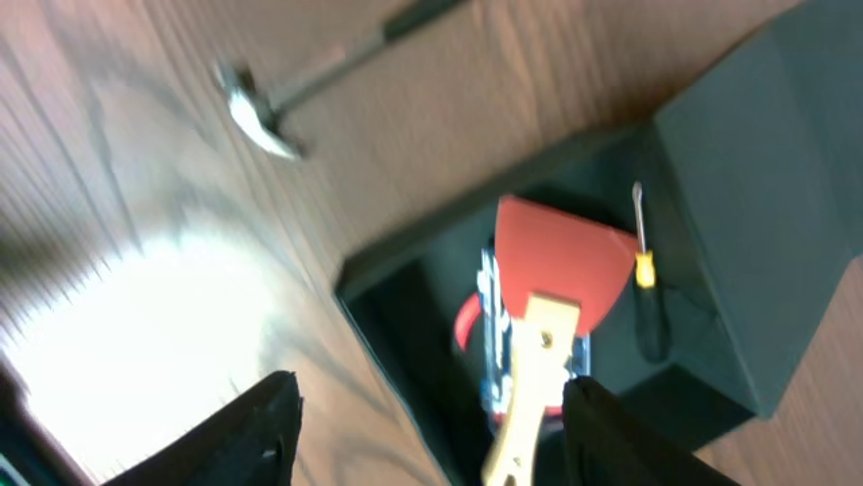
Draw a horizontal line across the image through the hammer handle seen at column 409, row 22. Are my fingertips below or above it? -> Below
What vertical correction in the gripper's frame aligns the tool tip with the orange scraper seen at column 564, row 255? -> 4.8 centimeters down
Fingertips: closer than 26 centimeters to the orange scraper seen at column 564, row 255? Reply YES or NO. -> YES
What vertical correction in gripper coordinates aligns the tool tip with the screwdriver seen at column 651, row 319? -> 11.7 centimeters down
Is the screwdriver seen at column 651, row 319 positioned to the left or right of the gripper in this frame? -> Right
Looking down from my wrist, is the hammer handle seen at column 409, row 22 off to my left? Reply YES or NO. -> YES
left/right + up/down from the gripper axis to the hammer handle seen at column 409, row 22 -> 1.6 centimeters left, 7.6 centimeters up
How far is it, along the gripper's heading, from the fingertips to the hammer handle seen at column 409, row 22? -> About 23.2 centimeters
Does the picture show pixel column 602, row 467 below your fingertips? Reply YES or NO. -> YES
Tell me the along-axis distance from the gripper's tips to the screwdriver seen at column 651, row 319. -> About 19.1 centimeters
